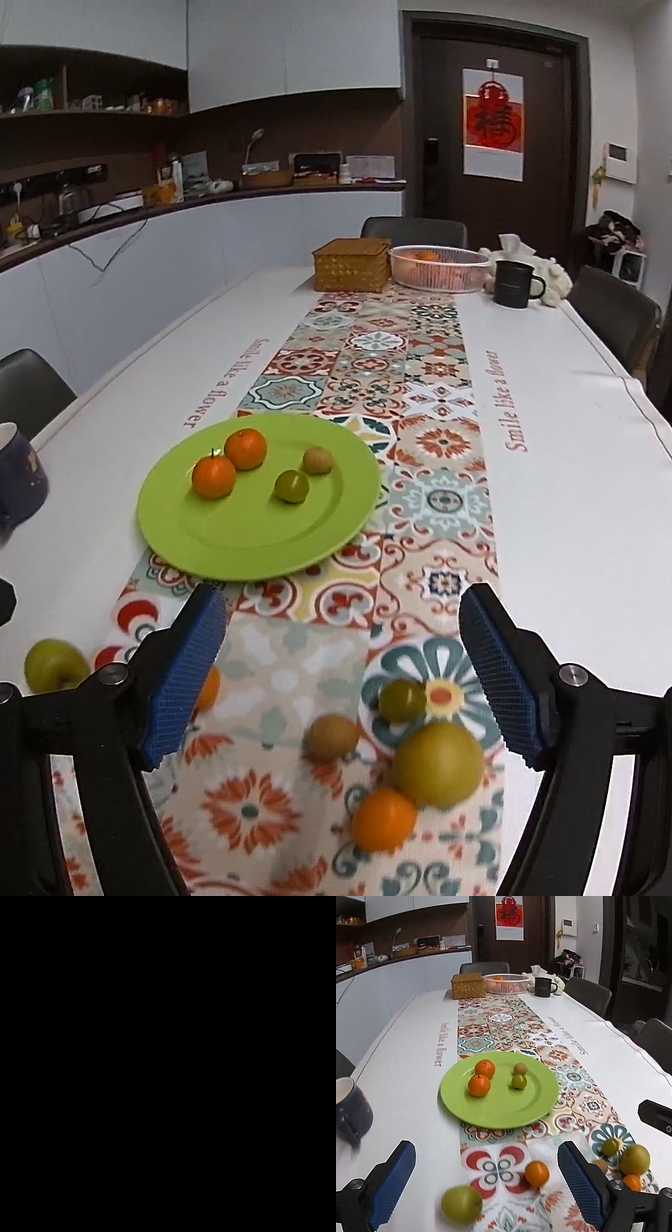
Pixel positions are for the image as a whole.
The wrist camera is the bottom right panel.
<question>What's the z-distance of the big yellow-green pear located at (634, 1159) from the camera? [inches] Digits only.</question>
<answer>8.4</answer>
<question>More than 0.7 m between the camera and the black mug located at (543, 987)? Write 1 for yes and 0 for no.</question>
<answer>1</answer>
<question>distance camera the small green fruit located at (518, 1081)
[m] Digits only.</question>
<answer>0.374</answer>
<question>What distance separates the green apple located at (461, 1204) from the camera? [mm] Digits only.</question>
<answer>168</answer>
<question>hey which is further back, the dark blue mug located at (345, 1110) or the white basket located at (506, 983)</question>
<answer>white basket</answer>
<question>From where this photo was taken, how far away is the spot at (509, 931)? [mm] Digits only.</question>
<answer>2078</answer>
